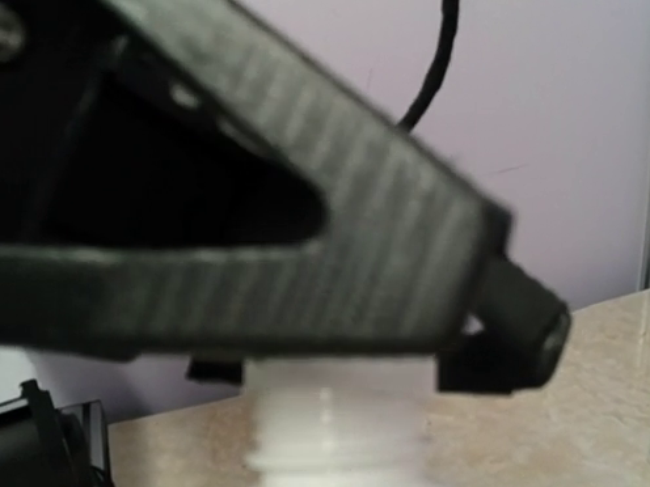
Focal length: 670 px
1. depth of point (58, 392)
0.660m
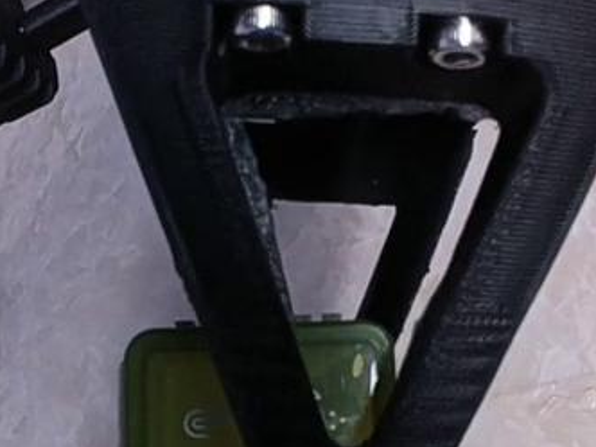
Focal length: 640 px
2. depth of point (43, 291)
0.327m
